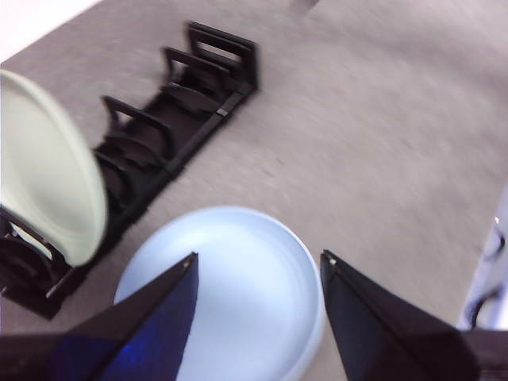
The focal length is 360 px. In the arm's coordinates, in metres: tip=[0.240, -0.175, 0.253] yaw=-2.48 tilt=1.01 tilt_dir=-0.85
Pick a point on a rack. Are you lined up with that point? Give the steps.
Rack: pixel (183, 104)
Spot straight below the gripper: below the image
Error right in the image ≈ -0.129 m
Error up in the image ≈ 0.352 m
Image right, in the arm's axes = (cos(yaw), sin(yaw)) = (cos(-2.48), sin(-2.48)) = (-0.789, -0.614)
Image up, in the arm's axes = (-sin(yaw), cos(yaw)) = (0.614, -0.789)
Move = error right × image right + error up × image up = -0.129 × (-0.789, -0.614) + 0.352 × (0.614, -0.789) = (0.318, -0.199) m
New position = tip + move = (0.240, -0.175) + (0.318, -0.199) = (0.558, -0.374) m
Length of the move = √(0.318² + (-0.199)²) = 0.375 m
Lined up (within 0.02 m)? 0.375 ≥ 0.02, so no
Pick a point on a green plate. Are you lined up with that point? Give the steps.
Green plate: pixel (48, 175)
Spot straight below the gripper: below the image
Error right in the image ≈ -0.232 m
Error up in the image ≈ 0.178 m
Image right, in the arm's axes = (cos(yaw), sin(yaw)) = (cos(-2.48), sin(-2.48)) = (-0.789, -0.614)
Image up, in the arm's axes = (-sin(yaw), cos(yaw)) = (0.614, -0.789)
Move = error right × image right + error up × image up = -0.232 × (-0.789, -0.614) + 0.178 × (0.614, -0.789) = (0.292, 0.002) m
New position = tip + move = (0.240, -0.175) + (0.292, 0.002) = (0.532, -0.173) m
Length of the move = √(0.292² + 0.002²) = 0.292 m
Lined up (within 0.02 m)? 0.292 ≥ 0.02, so no
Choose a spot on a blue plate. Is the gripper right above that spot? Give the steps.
Blue plate: pixel (239, 278)
Spot straight below the gripper: below the image
Error right in the image ≈ -0.046 m
Error up in the image ≈ 0.097 m
Image right, in the arm's axes = (cos(yaw), sin(yaw)) = (cos(-2.48), sin(-2.48)) = (-0.789, -0.614)
Image up, in the arm's axes = (-sin(yaw), cos(yaw)) = (0.614, -0.789)
Move = error right × image right + error up × image up = -0.046 × (-0.789, -0.614) + 0.097 × (0.614, -0.789) = (0.096, -0.048) m
New position = tip + move = (0.240, -0.175) + (0.096, -0.048) = (0.336, -0.223) m
Length of the move = √(0.096² + (-0.048)²) = 0.107 m
Lined up (within 0.02 m)? 0.107 ≥ 0.02, so no
